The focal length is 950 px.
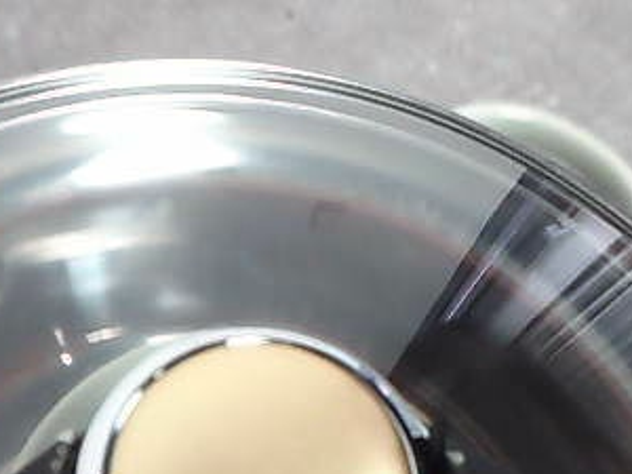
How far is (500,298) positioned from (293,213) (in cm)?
4.6

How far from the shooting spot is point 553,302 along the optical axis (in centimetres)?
19.5

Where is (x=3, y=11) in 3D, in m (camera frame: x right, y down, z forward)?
(-0.140, -0.101, 0.425)

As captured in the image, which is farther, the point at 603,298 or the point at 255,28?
the point at 255,28

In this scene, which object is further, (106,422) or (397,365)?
(397,365)

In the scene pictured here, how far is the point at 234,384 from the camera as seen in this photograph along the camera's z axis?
0.378 feet

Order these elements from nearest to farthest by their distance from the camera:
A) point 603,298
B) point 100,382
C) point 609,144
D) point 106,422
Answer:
point 106,422
point 100,382
point 603,298
point 609,144

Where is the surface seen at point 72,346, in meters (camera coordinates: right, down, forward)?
(-0.051, 0.023, 0.197)

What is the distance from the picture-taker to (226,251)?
0.656 ft

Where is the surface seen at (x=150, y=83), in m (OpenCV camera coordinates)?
(-0.034, -0.032, 0.196)

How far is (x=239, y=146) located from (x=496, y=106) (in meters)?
0.26

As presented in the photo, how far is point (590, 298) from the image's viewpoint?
0.634 feet

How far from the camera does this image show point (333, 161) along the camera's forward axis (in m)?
0.20

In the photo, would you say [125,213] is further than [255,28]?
No

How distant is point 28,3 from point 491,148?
0.974ft

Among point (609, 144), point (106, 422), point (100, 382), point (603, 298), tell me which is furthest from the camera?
point (609, 144)

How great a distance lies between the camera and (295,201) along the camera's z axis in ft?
0.66

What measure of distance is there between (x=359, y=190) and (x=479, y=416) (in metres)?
0.05

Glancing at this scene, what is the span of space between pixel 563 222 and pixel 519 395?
0.119 feet

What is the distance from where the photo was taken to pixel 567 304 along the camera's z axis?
19.4cm

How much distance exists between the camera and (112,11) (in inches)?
17.09

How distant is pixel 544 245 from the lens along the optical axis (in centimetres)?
19.6

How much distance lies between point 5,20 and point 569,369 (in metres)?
0.32
